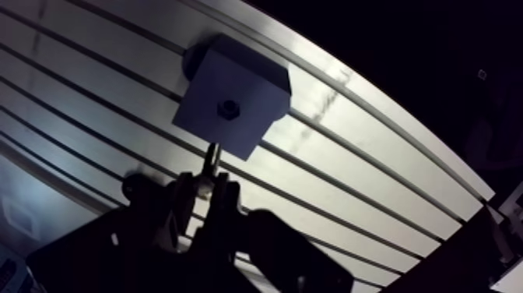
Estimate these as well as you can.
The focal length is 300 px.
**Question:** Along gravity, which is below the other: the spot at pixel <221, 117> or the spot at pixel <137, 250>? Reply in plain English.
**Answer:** The spot at pixel <221, 117> is lower.

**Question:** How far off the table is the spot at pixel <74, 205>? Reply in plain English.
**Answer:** It's 15 mm up.

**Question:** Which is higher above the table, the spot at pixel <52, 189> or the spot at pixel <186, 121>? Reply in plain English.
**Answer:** It's the spot at pixel <186, 121>.

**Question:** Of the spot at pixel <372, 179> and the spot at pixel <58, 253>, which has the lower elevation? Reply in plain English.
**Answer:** The spot at pixel <372, 179> is lower.

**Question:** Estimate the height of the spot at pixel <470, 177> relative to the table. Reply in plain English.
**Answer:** Its height is 0 mm.

